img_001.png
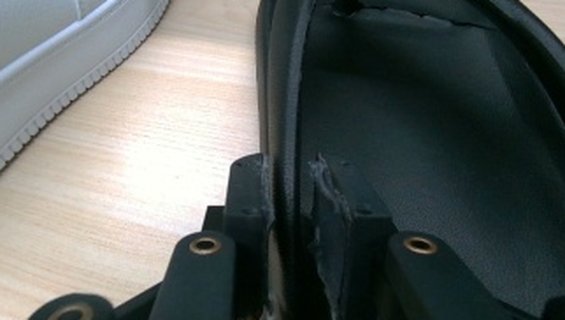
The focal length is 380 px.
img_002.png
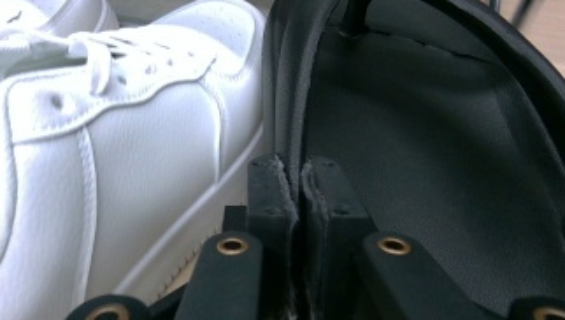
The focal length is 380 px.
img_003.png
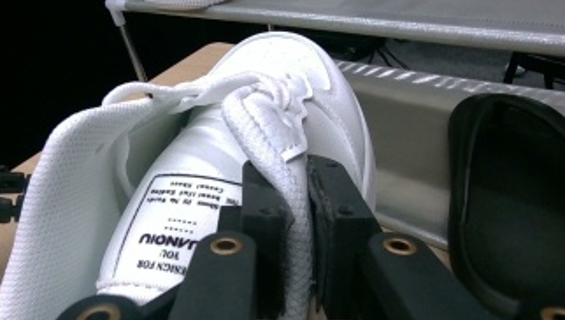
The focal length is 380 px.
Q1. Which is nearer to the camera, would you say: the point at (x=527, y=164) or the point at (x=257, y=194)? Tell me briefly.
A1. That would be the point at (x=257, y=194).

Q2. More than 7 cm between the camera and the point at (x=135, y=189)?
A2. Yes

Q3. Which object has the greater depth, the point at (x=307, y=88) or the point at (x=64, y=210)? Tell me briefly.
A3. The point at (x=307, y=88) is farther.

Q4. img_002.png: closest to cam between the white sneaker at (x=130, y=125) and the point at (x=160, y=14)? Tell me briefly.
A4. That would be the white sneaker at (x=130, y=125).

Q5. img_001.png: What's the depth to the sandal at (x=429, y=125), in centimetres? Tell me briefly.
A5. Close to 16.9 cm.

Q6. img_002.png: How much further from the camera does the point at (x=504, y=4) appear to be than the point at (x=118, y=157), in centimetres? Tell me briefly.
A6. Close to 20.9 cm.

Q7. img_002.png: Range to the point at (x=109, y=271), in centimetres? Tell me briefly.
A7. 12.9 cm.

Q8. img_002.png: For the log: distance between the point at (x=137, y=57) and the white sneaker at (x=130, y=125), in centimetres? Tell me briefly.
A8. approx 3.9 cm

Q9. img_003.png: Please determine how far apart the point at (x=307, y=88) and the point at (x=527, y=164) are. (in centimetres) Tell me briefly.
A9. It's about 29.9 cm.

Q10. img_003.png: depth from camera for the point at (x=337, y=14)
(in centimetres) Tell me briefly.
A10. Depth: 26.0 cm.

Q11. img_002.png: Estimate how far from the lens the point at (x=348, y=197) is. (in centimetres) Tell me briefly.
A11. I'd estimate 8.1 cm.

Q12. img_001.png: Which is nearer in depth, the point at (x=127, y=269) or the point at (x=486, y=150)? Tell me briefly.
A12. The point at (x=127, y=269) is closer to the camera.

